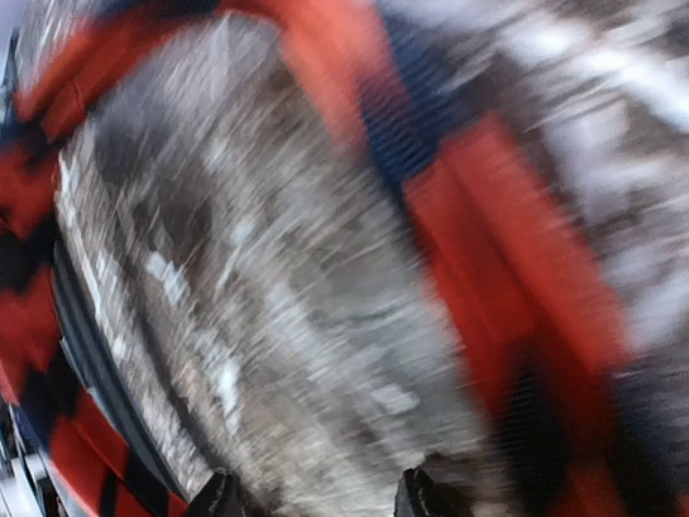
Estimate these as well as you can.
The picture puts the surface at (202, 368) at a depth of 14.5 cm.
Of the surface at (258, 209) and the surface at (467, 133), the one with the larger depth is the surface at (258, 209).
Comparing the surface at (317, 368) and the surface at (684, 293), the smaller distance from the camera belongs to the surface at (684, 293).
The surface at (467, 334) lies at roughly 8.2 cm from the camera.
